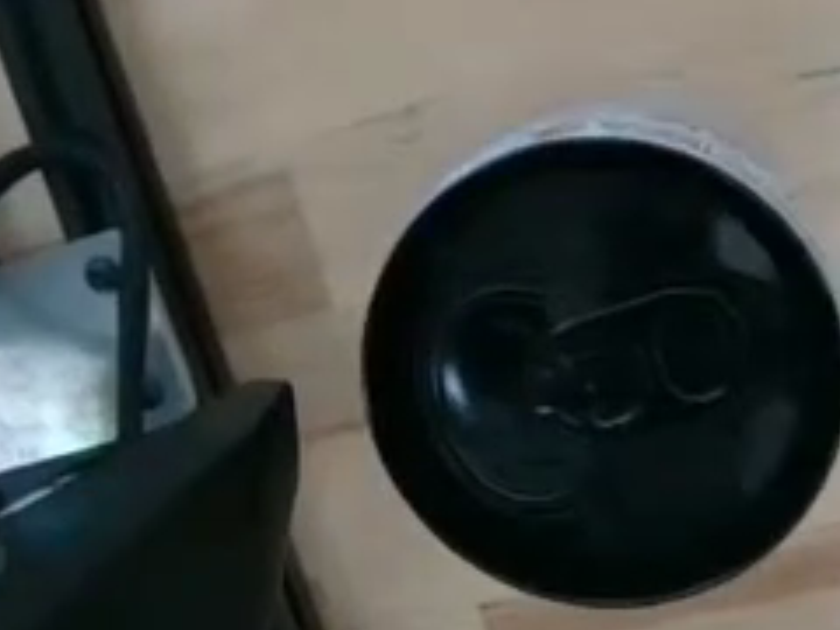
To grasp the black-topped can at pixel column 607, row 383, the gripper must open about 54 millimeters.
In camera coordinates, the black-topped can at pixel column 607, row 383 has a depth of 127 millimeters.
